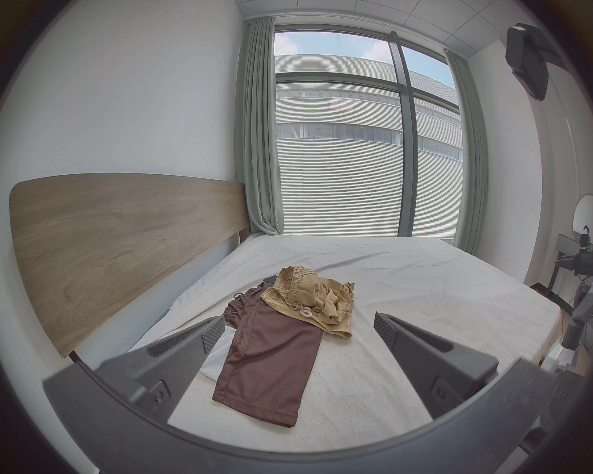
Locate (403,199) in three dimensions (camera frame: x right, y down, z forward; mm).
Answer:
(1140, -395, 1470)

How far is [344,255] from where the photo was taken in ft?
3.289

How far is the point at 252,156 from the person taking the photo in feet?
4.103

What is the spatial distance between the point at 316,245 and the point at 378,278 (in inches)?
22.27

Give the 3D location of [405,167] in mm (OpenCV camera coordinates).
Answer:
(1140, -721, 1373)

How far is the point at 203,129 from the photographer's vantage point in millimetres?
775

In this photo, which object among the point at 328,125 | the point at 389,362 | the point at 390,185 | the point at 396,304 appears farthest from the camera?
the point at 390,185

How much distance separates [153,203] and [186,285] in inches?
15.70

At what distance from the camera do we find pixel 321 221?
1562 mm

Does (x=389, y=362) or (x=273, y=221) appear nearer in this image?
(x=389, y=362)

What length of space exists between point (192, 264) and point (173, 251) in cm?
16.4

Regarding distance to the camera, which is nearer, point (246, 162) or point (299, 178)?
point (246, 162)

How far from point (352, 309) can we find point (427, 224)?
5.196 feet

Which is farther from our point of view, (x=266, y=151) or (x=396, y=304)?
(x=266, y=151)

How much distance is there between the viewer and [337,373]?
11.75 inches

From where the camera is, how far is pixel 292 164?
1.424 metres

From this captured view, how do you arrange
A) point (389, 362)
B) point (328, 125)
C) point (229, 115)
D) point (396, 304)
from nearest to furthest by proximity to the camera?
point (389, 362) < point (396, 304) < point (229, 115) < point (328, 125)

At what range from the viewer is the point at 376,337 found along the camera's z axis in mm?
394

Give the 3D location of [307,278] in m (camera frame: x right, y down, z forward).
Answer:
(0.035, 0.127, 0.477)

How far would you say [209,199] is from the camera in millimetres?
848

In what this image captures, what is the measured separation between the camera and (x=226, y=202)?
104.8 cm

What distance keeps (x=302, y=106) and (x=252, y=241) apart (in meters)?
1.369

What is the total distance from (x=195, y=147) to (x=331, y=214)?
1.255 m
